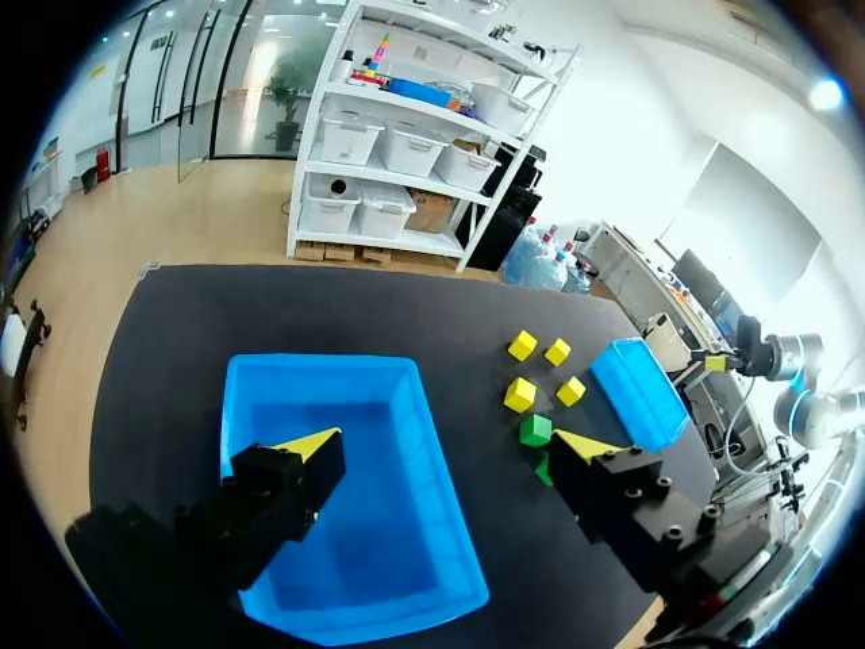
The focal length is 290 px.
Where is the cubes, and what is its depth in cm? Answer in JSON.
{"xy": [516, 395], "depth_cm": 34.5}
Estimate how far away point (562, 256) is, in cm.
181.0
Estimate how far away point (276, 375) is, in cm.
21.2
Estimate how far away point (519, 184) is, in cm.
160.6
